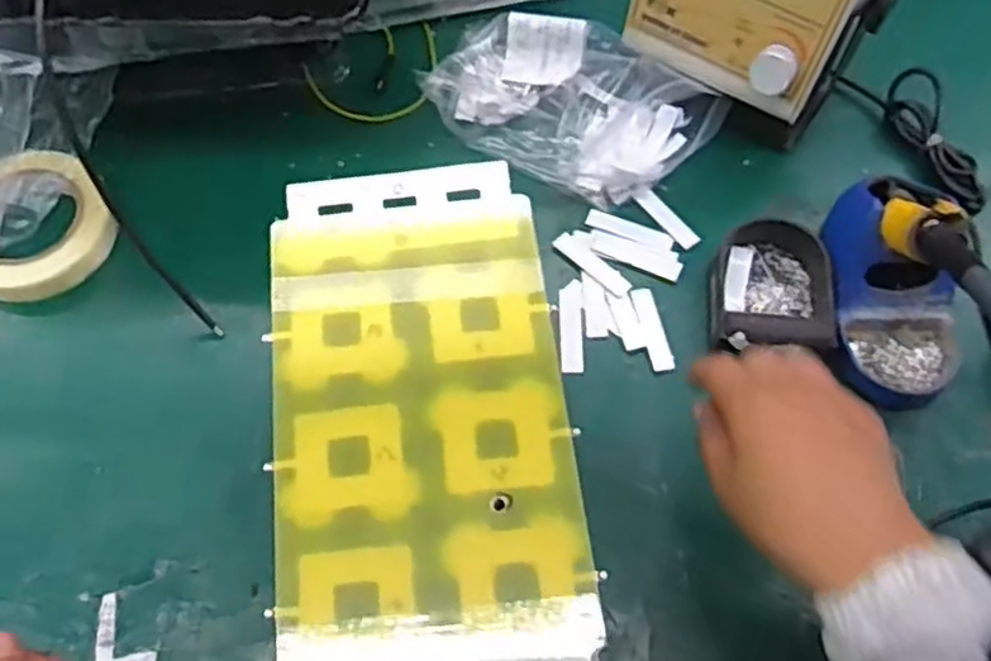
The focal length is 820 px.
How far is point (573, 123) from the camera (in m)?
0.593
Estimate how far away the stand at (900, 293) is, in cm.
53.0
